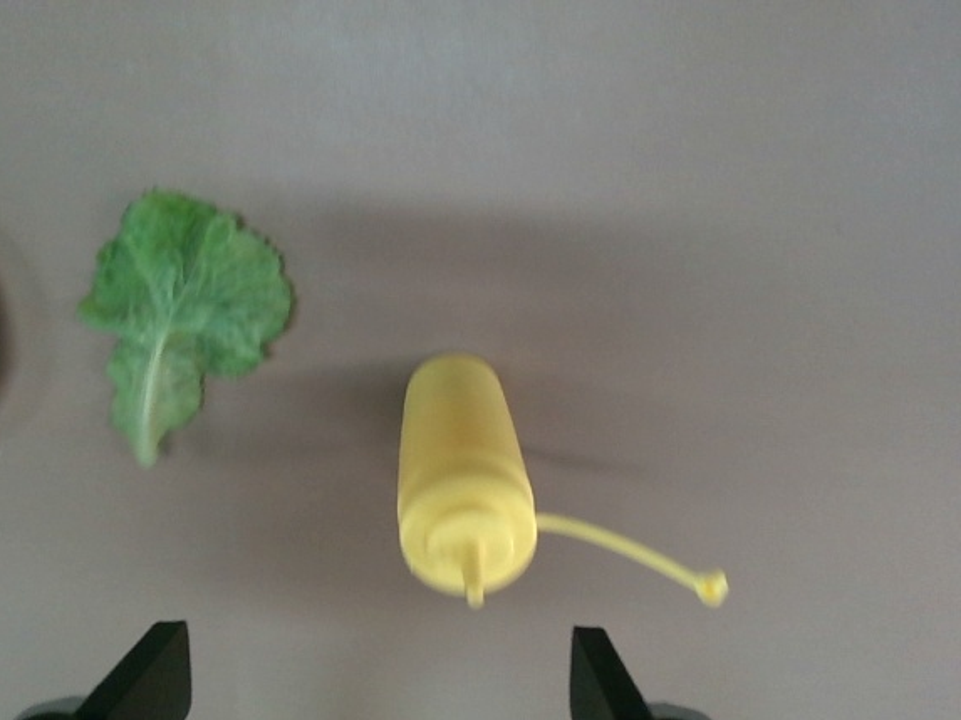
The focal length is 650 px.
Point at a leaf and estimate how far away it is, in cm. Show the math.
Pixel: (192, 289)
Endpoints: (104, 245), (225, 375)
Span in pixels = sqrt((225 - 104)^2 + (375 - 245)^2) = 178 px
True span: about 10.8 cm
Depth = focal length * true span / span in pixels = 650 * 10.8 / 178 = 39.4 cm
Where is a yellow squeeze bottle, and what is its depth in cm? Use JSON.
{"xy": [470, 521], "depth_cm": 27.9}
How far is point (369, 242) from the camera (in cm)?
40.1
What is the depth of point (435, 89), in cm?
36.7
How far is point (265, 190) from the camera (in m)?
0.389
